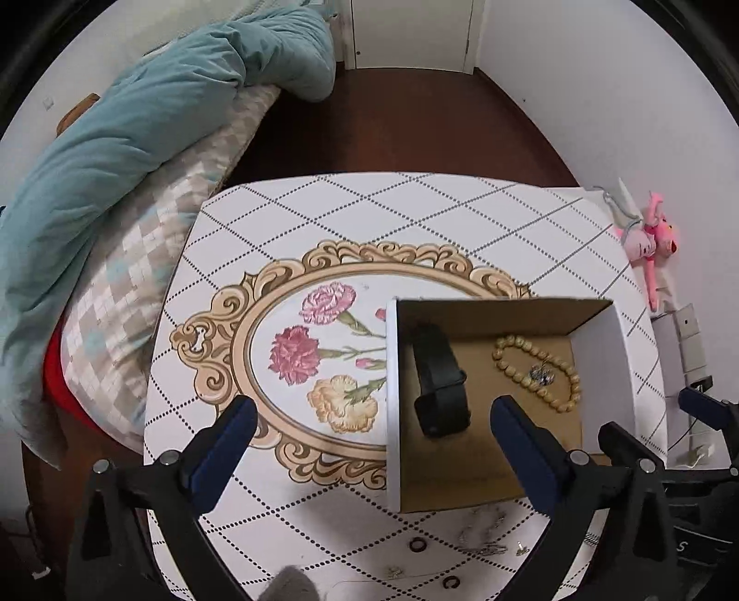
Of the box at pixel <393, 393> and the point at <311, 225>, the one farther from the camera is the point at <311, 225>.
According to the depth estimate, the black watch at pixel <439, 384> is 16.0 cm from the camera.
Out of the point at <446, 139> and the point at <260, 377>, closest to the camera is the point at <260, 377>.
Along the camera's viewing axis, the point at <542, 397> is 19.8 cm out.
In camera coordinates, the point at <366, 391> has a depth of 21.1 cm.
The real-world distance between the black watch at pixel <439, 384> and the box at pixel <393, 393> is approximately 3.4 cm.
